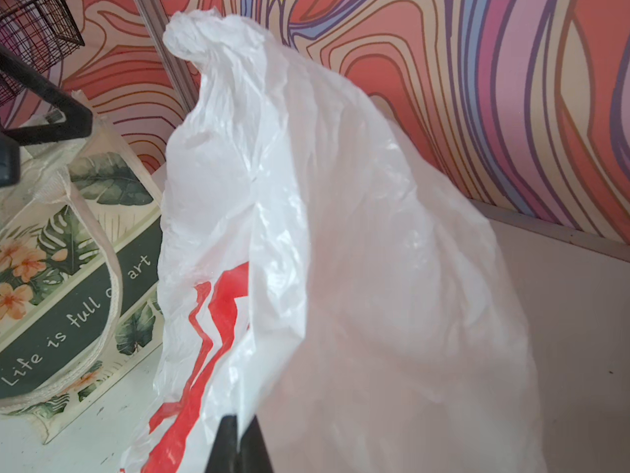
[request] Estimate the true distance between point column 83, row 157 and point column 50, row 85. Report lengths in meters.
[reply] approx. 0.101 meters
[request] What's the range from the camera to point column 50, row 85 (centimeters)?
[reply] approx. 16.6 centimeters
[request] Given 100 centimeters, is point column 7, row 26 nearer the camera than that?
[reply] yes
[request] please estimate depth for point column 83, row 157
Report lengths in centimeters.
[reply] approx. 25.4 centimeters
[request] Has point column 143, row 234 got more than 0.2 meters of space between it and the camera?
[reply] yes
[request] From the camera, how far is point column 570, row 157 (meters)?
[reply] approx. 0.412 meters
